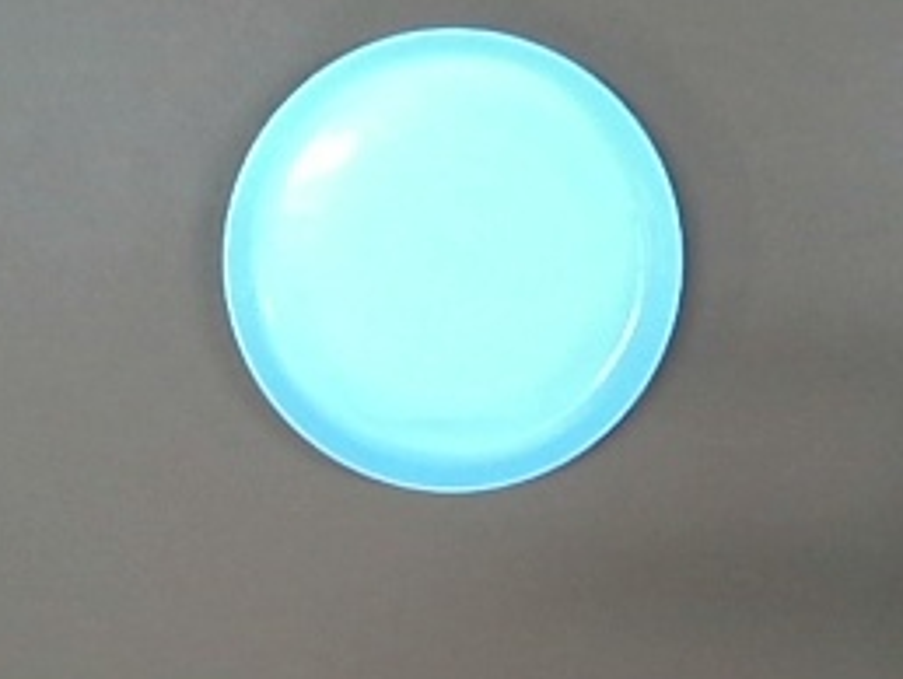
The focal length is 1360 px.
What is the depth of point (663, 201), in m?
0.546
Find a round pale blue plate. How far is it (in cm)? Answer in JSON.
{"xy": [449, 239], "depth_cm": 56.0}
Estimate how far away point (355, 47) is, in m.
0.549
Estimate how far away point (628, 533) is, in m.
0.589
